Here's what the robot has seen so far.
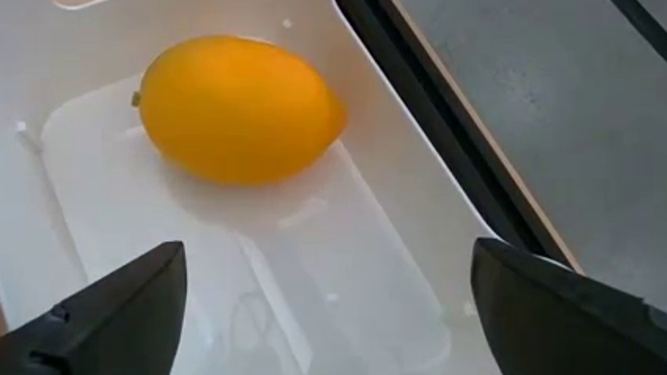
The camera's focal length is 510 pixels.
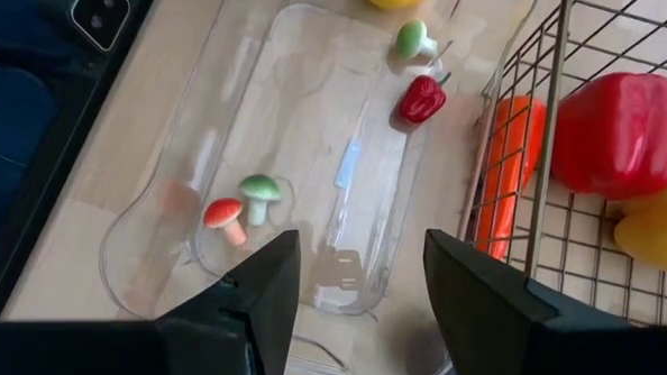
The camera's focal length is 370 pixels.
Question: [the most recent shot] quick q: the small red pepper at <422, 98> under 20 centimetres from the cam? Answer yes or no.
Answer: no

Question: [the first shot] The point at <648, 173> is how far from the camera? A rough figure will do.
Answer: Roughly 137 centimetres from the viewpoint.

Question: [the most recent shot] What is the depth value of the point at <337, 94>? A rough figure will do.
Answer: Approximately 29 centimetres.

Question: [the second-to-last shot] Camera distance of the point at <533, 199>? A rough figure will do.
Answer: It's roughly 24 centimetres from the lens.

